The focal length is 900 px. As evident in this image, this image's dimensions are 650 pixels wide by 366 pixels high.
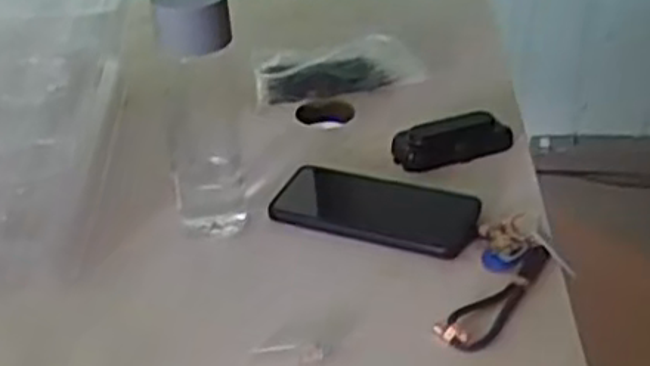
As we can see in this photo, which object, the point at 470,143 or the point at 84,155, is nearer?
the point at 84,155

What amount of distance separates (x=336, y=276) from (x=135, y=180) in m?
0.180

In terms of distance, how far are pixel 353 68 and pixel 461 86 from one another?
0.404 ft

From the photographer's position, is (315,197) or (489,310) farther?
(315,197)

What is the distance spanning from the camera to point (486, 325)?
63.4 centimetres

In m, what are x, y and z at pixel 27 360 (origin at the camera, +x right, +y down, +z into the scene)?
(-0.205, 0.123, 0.611)

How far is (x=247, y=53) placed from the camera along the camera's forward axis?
41.70 inches

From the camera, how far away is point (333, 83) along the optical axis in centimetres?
100.4

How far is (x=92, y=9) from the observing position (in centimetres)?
61.2

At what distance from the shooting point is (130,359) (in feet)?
2.105

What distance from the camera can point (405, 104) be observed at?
966 millimetres

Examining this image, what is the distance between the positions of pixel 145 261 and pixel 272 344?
15.2 centimetres

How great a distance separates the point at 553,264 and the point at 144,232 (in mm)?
328

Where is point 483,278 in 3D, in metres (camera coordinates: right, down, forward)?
(0.123, 0.074, 0.696)

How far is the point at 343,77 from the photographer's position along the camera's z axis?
101.2cm

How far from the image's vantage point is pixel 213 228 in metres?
0.759

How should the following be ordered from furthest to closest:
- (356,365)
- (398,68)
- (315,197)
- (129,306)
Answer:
1. (398,68)
2. (315,197)
3. (129,306)
4. (356,365)

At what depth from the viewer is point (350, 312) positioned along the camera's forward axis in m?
0.677

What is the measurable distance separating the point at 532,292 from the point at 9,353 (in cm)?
37.8

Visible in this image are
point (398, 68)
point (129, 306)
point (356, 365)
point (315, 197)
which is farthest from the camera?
point (398, 68)

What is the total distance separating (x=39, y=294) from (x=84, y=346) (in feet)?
0.199

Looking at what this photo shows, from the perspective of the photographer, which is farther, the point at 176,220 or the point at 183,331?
the point at 176,220

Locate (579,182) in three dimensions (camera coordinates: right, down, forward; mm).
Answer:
(683, -2, 2425)
